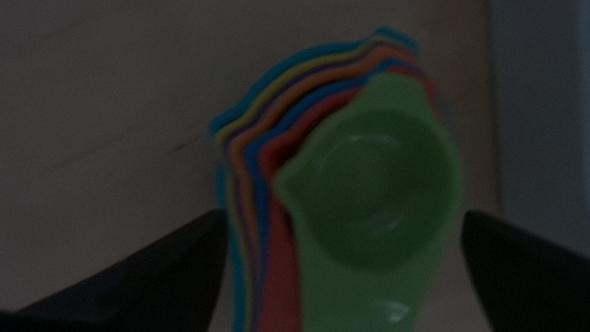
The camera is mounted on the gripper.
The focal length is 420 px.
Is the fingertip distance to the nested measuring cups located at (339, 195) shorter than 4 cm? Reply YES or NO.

YES

